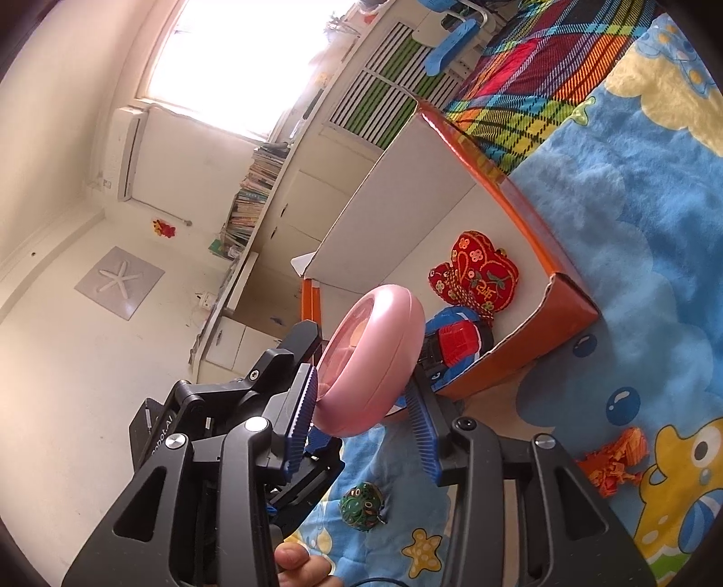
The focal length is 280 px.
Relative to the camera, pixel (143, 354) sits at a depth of 1303 mm.
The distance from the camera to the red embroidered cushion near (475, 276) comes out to 163 mm.
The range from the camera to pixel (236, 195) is 1734 mm.
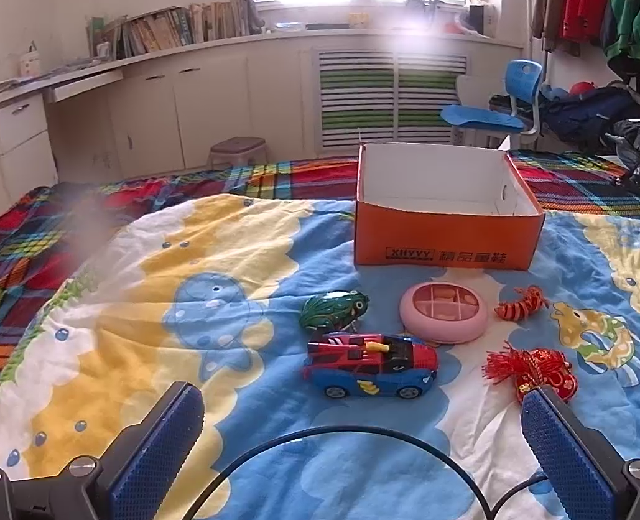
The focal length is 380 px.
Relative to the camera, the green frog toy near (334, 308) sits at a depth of 370 mm.
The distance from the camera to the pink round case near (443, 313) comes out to 357 mm.
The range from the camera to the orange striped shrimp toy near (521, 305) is 361 mm.
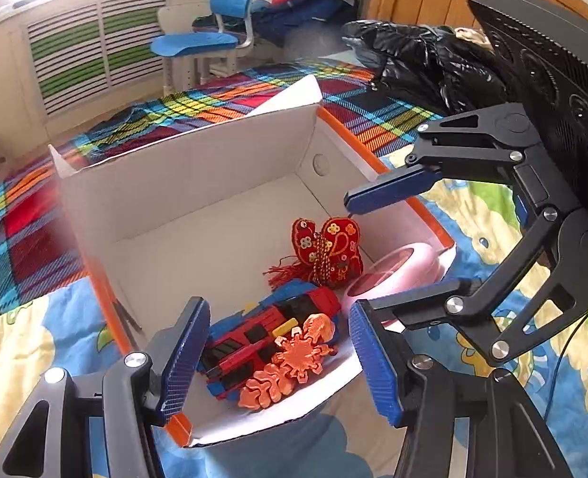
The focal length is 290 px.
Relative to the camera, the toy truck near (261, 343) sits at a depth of 173 mm.
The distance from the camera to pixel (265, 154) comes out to 256 mm.
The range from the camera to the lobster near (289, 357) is 157 mm.
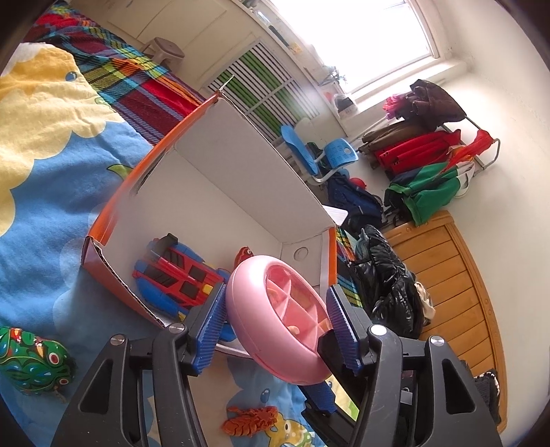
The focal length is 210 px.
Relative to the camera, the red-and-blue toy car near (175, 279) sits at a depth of 135 mm.
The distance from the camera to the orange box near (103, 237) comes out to 68 mm.
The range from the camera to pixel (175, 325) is 76 mm.
